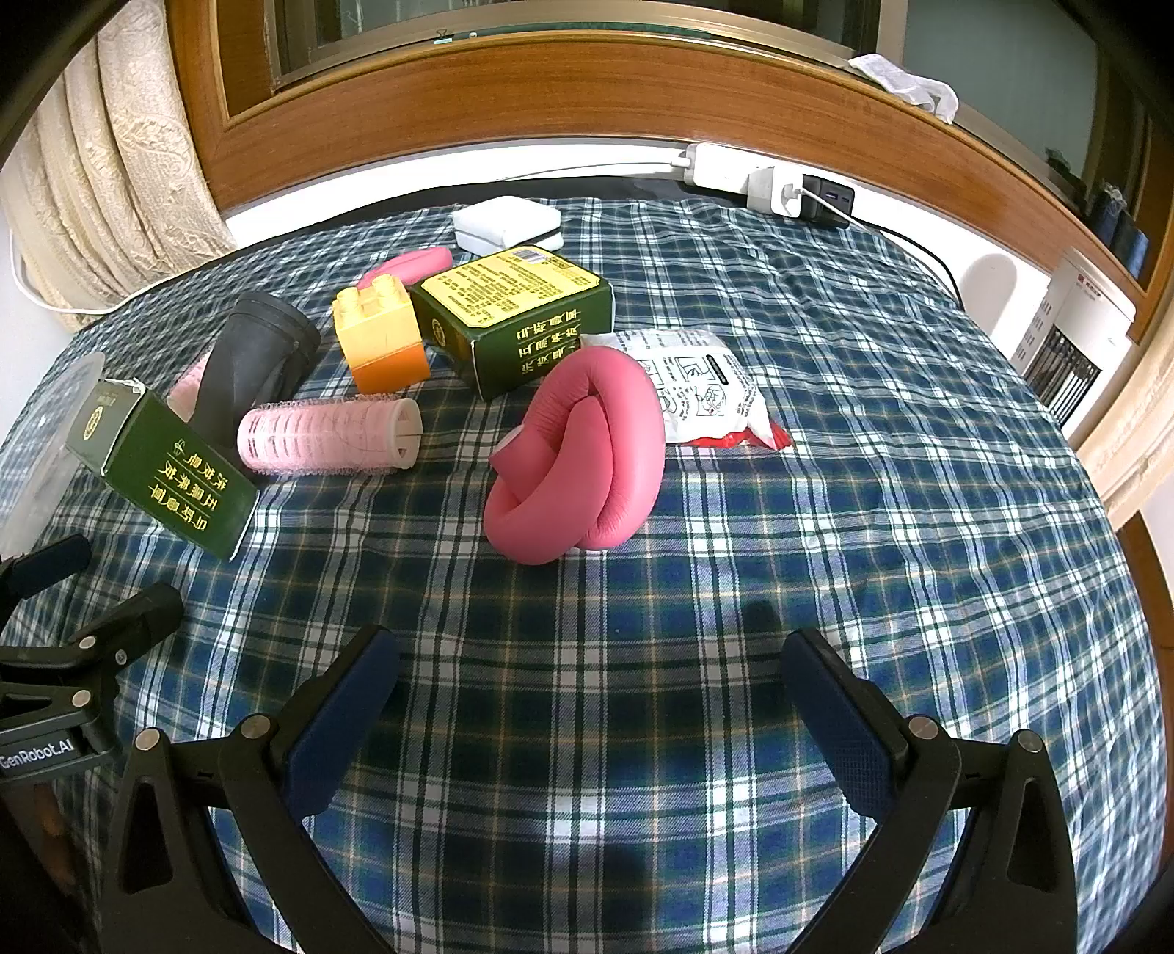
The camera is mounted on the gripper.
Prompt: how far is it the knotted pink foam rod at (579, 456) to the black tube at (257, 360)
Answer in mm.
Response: ~144 mm

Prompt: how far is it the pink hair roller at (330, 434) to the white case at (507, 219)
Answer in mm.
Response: ~179 mm

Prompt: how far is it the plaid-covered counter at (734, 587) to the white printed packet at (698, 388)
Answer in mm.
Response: ~62 mm

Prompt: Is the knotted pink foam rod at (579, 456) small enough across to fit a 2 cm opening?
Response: no

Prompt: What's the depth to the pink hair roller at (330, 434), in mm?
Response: ~129 mm

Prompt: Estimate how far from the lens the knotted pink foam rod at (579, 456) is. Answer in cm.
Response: ~11.4 cm

